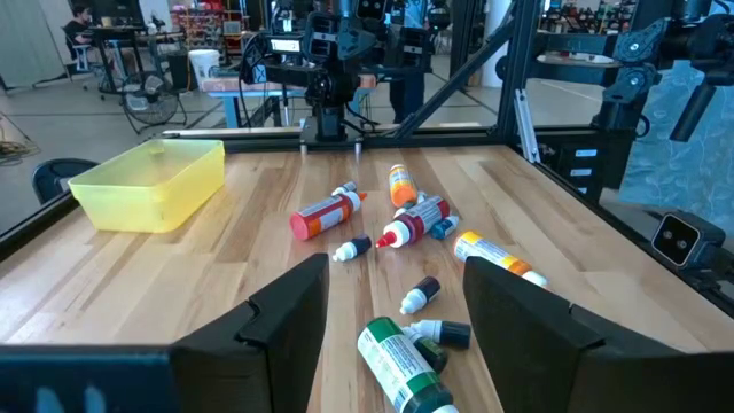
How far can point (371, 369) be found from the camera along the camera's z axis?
0.268m

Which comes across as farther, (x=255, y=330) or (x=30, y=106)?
(x=30, y=106)

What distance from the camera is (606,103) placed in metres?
0.799

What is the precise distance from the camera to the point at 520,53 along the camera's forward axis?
0.688 m

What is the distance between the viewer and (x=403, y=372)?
0.243 m

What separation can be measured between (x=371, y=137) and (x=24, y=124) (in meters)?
4.961

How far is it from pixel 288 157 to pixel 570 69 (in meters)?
0.619

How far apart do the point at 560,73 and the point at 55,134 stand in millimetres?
4512

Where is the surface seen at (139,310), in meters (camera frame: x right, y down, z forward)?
(-0.215, 0.094, 0.344)

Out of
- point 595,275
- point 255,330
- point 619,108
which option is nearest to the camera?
point 255,330

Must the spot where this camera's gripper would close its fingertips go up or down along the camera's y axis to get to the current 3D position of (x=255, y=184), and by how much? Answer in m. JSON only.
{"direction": "up", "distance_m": 0.061}

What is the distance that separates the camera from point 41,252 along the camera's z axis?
43.1 centimetres

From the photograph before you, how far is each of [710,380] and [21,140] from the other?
482.8 centimetres

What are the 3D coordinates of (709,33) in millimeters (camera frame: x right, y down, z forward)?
(572, -296, 620)

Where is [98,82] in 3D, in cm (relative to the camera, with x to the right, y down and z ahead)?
(-392.5, -184.8, 532.0)

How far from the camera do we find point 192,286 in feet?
1.235

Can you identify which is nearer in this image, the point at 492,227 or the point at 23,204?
the point at 492,227

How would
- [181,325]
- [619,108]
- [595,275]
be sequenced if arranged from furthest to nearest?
[619,108]
[595,275]
[181,325]

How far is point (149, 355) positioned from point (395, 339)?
25.0 cm

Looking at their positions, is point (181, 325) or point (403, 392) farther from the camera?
point (181, 325)

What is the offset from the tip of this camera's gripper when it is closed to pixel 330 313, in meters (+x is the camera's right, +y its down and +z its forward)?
(-0.045, 0.076, 0.231)

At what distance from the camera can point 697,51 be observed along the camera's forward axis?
2.089 ft

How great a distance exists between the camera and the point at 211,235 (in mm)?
465

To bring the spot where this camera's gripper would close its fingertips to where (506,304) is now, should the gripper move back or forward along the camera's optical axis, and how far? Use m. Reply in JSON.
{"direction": "back", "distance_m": 0.029}

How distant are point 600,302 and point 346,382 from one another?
25.0cm

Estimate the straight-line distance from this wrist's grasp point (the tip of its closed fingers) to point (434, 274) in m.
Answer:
0.291

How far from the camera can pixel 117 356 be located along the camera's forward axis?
0.034 m
